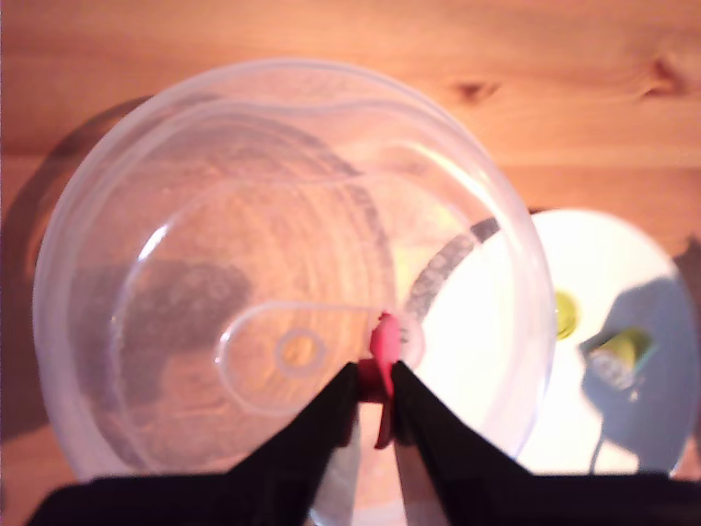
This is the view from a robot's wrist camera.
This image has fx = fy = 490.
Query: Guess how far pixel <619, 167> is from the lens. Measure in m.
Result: 0.326 m.
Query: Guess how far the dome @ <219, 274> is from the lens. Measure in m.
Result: 0.247 m.
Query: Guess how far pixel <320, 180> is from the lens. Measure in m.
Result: 0.265 m.
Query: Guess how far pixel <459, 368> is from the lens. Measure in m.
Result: 0.278 m.
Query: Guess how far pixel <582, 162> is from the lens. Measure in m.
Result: 0.317 m.
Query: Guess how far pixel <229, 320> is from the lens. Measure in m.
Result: 0.251 m.
